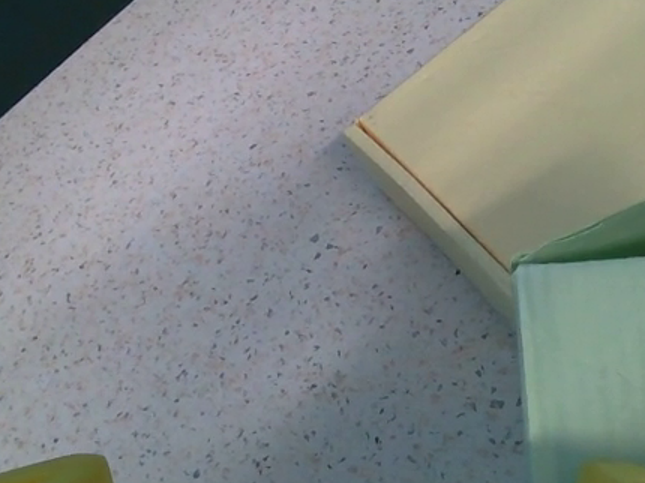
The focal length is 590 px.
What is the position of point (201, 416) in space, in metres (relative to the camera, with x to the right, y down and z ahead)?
(-0.051, 0.073, 0.242)

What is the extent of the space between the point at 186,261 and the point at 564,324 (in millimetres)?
210

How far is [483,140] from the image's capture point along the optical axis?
201mm

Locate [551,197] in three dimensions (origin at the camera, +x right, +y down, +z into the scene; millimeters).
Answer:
(72, -14, 183)

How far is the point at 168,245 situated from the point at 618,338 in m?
0.23

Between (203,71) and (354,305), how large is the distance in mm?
183

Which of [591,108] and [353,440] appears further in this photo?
[353,440]

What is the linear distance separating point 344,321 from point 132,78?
0.23 m

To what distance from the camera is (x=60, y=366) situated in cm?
28.5

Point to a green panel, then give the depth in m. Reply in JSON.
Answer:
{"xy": [635, 366], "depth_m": 0.098}

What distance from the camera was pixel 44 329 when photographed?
30.1cm

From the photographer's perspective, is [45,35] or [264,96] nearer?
[264,96]

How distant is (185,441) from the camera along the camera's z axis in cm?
24.0

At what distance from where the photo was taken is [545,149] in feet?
0.62

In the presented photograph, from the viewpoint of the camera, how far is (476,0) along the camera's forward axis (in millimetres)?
287

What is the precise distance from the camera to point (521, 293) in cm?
11.0

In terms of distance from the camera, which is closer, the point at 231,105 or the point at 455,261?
the point at 455,261

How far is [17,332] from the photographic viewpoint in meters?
0.31
